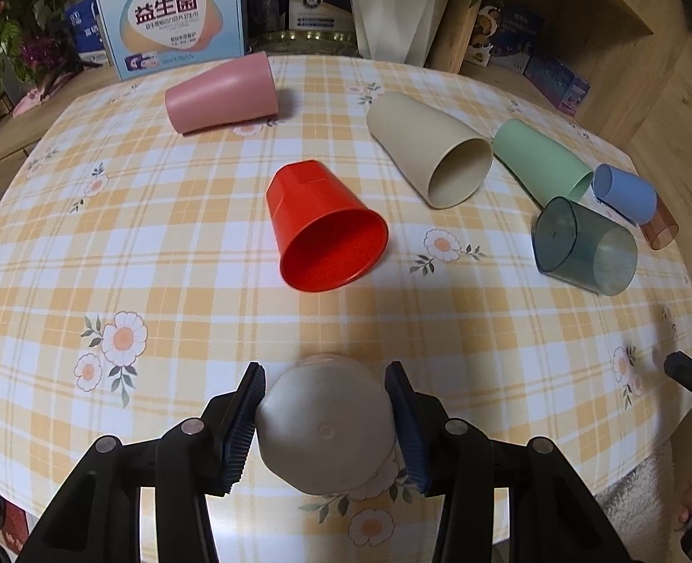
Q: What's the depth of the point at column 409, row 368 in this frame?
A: ~18.0 cm
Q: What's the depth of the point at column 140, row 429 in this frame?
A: ~13.7 cm
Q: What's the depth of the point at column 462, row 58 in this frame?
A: ~37.6 cm
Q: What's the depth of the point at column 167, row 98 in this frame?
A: ~21.6 cm
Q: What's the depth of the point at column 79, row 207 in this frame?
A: ~20.5 cm
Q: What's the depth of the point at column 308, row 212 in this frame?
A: ~15.1 cm
